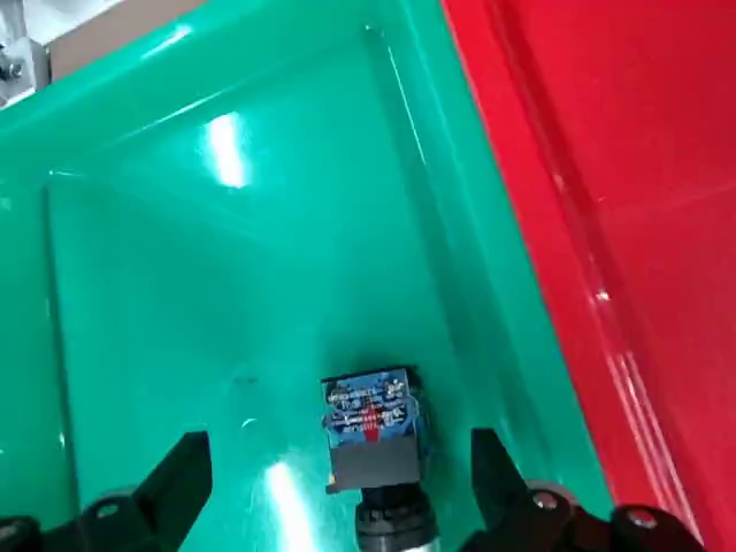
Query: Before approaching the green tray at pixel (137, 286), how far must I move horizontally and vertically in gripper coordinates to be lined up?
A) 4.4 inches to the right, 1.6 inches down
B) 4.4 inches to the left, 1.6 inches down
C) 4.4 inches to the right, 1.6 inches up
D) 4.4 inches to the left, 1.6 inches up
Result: D
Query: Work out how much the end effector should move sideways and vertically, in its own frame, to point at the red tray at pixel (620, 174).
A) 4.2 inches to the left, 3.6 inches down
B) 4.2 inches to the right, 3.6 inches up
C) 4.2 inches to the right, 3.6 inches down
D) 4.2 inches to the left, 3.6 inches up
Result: B
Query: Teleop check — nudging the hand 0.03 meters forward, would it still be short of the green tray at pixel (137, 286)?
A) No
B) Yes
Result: B
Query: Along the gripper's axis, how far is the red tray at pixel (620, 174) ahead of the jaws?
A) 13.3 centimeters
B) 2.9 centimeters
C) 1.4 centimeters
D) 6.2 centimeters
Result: B
